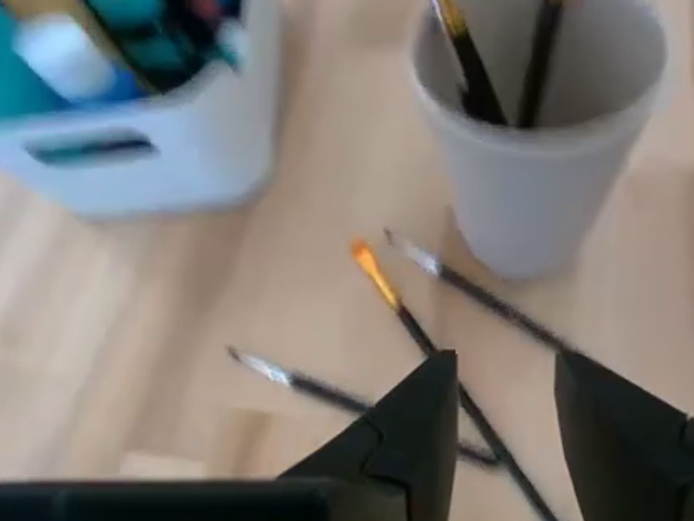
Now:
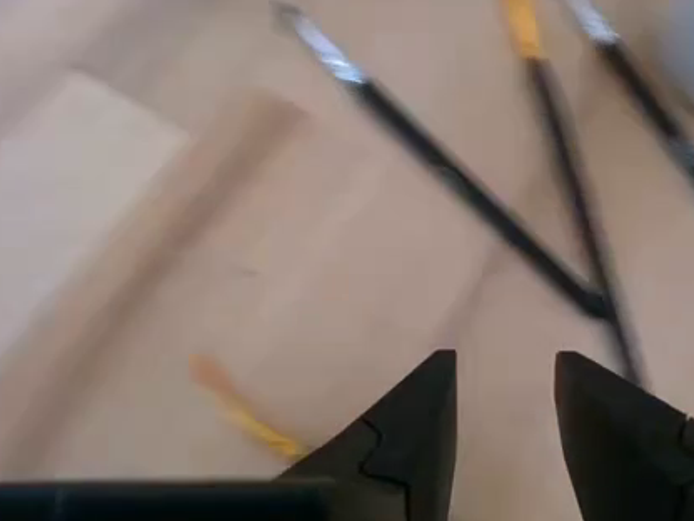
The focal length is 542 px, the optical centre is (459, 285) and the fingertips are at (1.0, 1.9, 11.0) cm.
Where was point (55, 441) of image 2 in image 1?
out of view
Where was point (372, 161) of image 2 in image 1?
[319, 424]
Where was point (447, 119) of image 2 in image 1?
[356, 371]
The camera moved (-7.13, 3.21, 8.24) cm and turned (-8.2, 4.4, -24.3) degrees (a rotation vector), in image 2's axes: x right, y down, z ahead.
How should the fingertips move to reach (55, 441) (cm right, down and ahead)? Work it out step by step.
Same point in image 1: out of view, so can't triangulate
Estimated depth ≈ 12.9 cm
Right of the camera ≈ -9.8 cm
Down from the camera ≈ 3.8 cm
From the fingertips = (right, down, depth) − fingertips = (-9.8, 3.8, 12.9) − (1.0, 1.9, 11.0) = (-10.8, 1.9, 1.9) cm
Between the fingers? no
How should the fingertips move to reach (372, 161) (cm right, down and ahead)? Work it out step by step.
Same point in image 1: (319, 424)
Lens distortion: small
Corrected for the turn = (319, 424) rotated by (8.2, -4.4, 24.3) degrees = (248, 270)
Disparity in x = 248 − 372 = -124 px
Pixels from centre = 248 − 459 = -211 px
Depth = (focal length × move right − pixels from centre × move ahead) / disparity = (542 × (-7.13) − (-211) × 8.24) / (-124) = (-3864.46 − (-1738.64)) / (-124) = -2125.82 / (-124) = 17.1 cm
Right of the camera = (x − centre x) × depth / focal length = (372 − 459) × 17.1 / 542 = -2.7 cm
Down from the camera = (y − centre y) × depth / focal length = (161 − 285) × 17.1 / 542 = -3.9 cm
From the fingertips = (right, down, depth) − fingertips = (-2.7, -3.9, 17.1) − (1.0, 1.9, 11.0) = (-3.7, -5.8, 6.1) cm
Between the fingers? no
